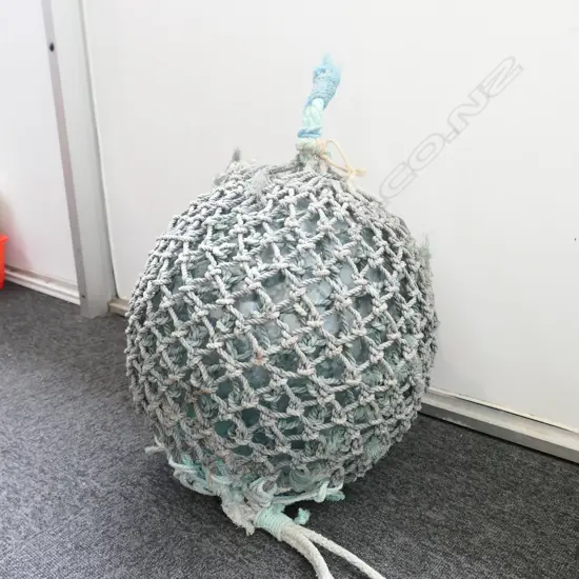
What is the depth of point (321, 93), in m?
0.932
